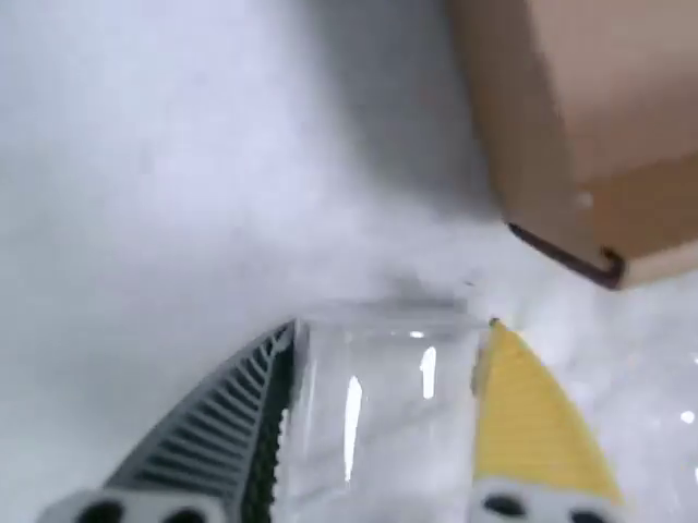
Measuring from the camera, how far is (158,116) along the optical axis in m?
0.130

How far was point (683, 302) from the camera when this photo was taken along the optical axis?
0.143 metres

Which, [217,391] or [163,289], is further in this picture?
[163,289]

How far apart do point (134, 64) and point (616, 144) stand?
130mm

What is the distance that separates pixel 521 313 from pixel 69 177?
130 millimetres

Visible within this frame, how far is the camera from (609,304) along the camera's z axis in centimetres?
14.3

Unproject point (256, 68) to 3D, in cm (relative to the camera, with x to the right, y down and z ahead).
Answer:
(-2.4, -5.1, 12.8)

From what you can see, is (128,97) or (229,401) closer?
(229,401)

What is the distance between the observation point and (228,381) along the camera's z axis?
0.346ft

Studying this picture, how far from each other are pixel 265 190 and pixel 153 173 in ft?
0.099

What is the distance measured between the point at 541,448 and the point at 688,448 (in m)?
0.090

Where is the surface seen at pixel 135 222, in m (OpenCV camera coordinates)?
(-0.058, -0.011, 0.135)

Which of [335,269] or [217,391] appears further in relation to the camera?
[335,269]

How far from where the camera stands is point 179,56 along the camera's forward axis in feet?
0.419

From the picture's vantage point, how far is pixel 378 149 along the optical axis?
0.433ft

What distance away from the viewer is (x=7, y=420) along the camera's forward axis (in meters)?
0.143

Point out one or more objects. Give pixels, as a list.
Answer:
- bottle (382,420)

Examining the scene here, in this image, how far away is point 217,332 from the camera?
139mm
